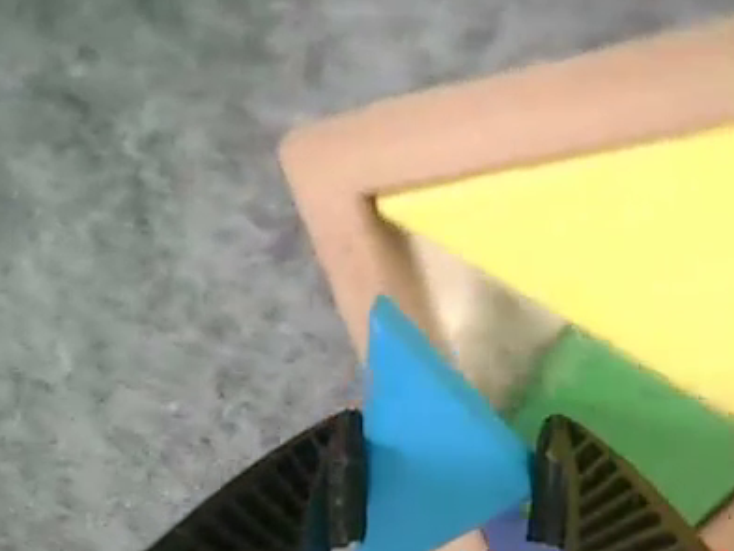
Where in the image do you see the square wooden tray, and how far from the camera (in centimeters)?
(395, 142), 12.1 cm
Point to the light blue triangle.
(434, 464)
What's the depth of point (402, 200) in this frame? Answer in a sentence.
I'd estimate 12.4 cm.
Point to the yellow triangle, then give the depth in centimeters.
(729, 254), 11.2 cm
